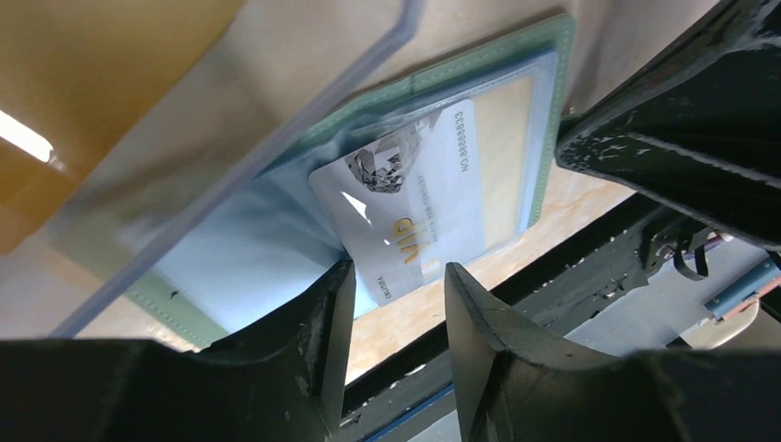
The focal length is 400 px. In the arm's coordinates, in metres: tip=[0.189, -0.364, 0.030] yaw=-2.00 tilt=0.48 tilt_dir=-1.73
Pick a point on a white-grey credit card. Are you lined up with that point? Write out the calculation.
White-grey credit card: at (406, 197)
Where the gripper would land: (384, 252)
Offset right in the picture ≈ 0.008 m
Offset up in the picture ≈ 0.025 m
Picture right, in the arm's axes = (cos(yaw), sin(yaw)) = (cos(-2.00), sin(-2.00)) = (-0.416, -0.909)
Picture up, in the arm's axes = (-sin(yaw), cos(yaw)) = (0.909, -0.416)
Move = offset right × picture right + offset up × picture up = 0.008 × (-0.416, -0.909) + 0.025 × (0.909, -0.416) = (0.019, -0.018) m
Target = tip + move = (0.189, -0.364) + (0.019, -0.018) = (0.208, -0.382) m
Length of the move = √(0.019² + (-0.018)²) = 0.026 m
Lined up (within 0.02 m)? 0.026 ≥ 0.02, so no
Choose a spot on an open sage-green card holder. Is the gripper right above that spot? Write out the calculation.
Open sage-green card holder: at (546, 110)
Where the gripper would land: (384, 252)
Offset right in the picture ≈ 0.066 m
Offset up in the picture ≈ 0.047 m
Picture right, in the arm's axes = (cos(yaw), sin(yaw)) = (cos(-2.00), sin(-2.00)) = (-0.416, -0.909)
Picture up, in the arm's axes = (-sin(yaw), cos(yaw)) = (0.909, -0.416)
Move = offset right × picture right + offset up × picture up = 0.066 × (-0.416, -0.909) + 0.047 × (0.909, -0.416) = (0.015, -0.080) m
Target = tip + move = (0.189, -0.364) + (0.015, -0.080) = (0.204, -0.444) m
Length of the move = √(0.015² + (-0.080)²) = 0.081 m
Lined up (within 0.02 m)? 0.081 ≥ 0.02, so no
